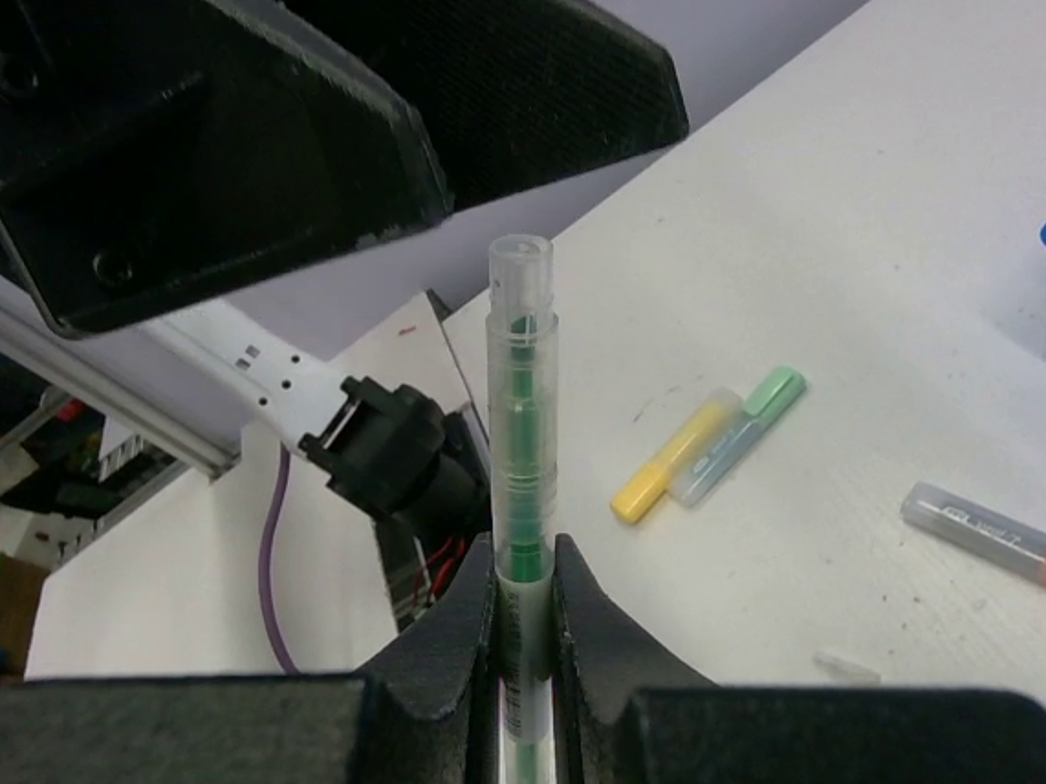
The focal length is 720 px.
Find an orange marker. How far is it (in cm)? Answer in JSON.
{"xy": [1012, 544], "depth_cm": 35.9}
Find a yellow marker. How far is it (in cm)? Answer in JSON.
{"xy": [715, 414], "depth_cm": 49.7}
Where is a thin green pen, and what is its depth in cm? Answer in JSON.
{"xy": [519, 325], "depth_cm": 8.8}
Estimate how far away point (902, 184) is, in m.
0.53
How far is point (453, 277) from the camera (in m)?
0.77
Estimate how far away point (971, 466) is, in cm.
40.3
